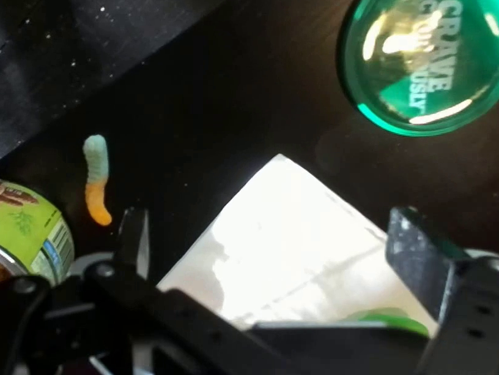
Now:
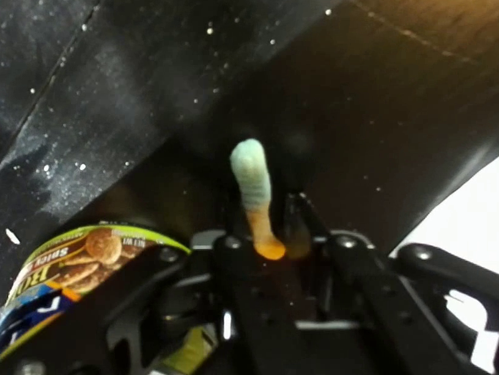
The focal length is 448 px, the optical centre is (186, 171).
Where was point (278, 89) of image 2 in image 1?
[115, 105]
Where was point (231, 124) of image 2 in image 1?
[86, 124]
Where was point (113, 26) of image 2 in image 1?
[16, 53]
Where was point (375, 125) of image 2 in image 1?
[177, 137]
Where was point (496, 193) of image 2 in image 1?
[262, 197]
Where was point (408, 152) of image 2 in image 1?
[200, 159]
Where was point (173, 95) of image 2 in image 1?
[50, 100]
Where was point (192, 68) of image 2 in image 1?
[62, 84]
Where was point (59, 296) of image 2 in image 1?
out of view
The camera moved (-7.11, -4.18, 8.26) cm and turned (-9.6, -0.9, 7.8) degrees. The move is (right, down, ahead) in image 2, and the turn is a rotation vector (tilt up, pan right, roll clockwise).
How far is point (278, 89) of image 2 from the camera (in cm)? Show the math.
Match in image 1: (115, 105)
Lens distortion: small
Without the rotation = (115, 105) rotated by (9.6, 0.9, -7.8) degrees = (106, 36)
Parallax in x = 106 - 278 = -172 px
Pixels from centre = 106 - 186 = -80 px
Depth = (focal length · move right - pixels from centre · move ahead) / parallax = (448 · (-7.11) - (-80) · 8.26) / (-172) = (-3185.28 - (-660.8)) / (-172) = -2524.48 / (-172) = 14.7 cm
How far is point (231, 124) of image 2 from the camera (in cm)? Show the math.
Match in image 1: (86, 124)
Lens distortion: small
Without the rotation = (86, 124) rotated by (9.6, 0.9, -7.8) degrees = (80, 61)
Parallax in x = 80 - 231 = -151 px
Pixels from centre = 80 - 186 = -106 px
Depth = (focal length · move right - pixels from centre · move ahead) / parallax = (448 · (-7.11) - (-106) · 8.26) / (-151) = (-3185.28 - (-875.56)) / (-151) = -2309.72 / (-151) = 15.3 cm
